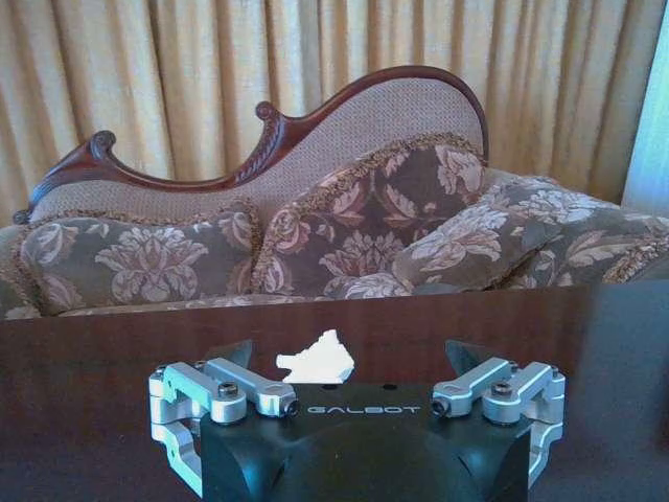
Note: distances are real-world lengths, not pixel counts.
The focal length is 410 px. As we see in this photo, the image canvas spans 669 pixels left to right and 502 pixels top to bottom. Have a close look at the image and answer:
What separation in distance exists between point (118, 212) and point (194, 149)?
0.75 m

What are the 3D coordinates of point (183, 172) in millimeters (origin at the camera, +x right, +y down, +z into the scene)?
(-712, -399, 1983)

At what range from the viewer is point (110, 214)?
1.28 m

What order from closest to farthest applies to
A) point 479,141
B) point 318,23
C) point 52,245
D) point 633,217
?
point 633,217, point 52,245, point 479,141, point 318,23

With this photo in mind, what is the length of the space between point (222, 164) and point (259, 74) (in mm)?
450

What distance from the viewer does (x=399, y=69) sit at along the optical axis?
1.43 metres

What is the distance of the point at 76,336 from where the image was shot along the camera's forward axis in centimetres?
31.7

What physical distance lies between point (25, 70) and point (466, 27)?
197.5cm

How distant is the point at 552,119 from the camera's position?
6.614ft

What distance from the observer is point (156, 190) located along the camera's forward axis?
143.3cm

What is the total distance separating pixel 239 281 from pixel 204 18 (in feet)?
4.05

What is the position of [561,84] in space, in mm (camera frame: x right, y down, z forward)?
(1148, -842, 2010)

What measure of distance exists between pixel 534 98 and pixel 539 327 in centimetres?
208.2

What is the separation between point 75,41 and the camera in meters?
1.74

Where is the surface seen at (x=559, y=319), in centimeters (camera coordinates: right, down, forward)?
(18.6, 5.3, 33.0)

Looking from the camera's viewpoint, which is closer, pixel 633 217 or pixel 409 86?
pixel 633 217

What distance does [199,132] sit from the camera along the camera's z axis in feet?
6.30

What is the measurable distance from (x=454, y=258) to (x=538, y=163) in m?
1.42

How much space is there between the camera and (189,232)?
50.63 inches

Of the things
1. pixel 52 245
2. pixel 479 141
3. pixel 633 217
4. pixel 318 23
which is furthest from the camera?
pixel 318 23

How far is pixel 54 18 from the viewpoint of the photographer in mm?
1702

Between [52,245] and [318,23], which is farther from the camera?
[318,23]

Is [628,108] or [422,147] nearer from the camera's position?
[422,147]
